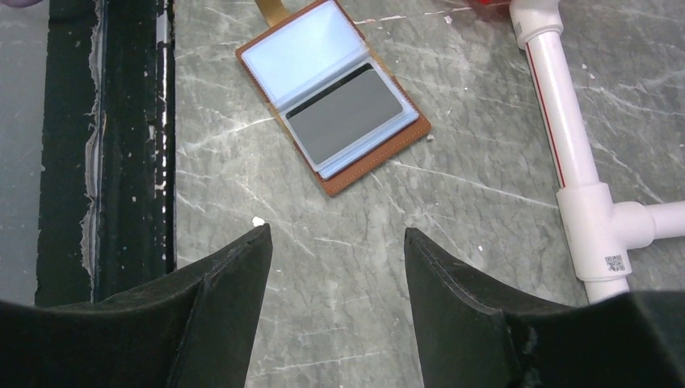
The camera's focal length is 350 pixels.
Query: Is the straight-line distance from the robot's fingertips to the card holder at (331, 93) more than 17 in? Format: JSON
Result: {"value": false}
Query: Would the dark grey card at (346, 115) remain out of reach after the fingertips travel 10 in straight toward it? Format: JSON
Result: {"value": false}
